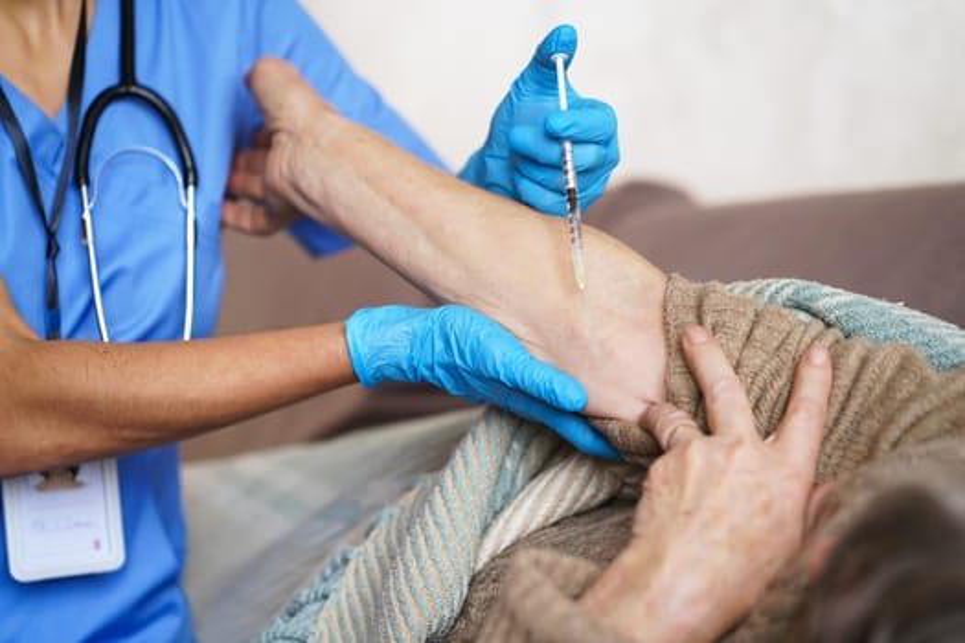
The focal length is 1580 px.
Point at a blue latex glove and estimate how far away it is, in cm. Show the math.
Position in the image: (469, 366)
Edges: (350, 318), (618, 456)
Size in pixels = sqrt((618 - 350)^2 + (456 - 318)^2) = 301 px
True size: about 19.8 cm
Distance = focal length * true size / size in pixels = 1580 * 19.8 / 301 = 103.9 cm
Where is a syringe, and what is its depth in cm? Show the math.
Position in the image: (570, 182)
Edges: (557, 54), (581, 289)
Size in pixels = sqrt((581 - 557)^2 + (289 - 54)^2) = 236 px
True size: about 15.6 cm
Distance = focal length * true size / size in pixels = 1580 * 15.6 / 236 = 104.4 cm
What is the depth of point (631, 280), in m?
1.057
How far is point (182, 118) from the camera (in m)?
1.249
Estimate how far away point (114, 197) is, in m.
1.178
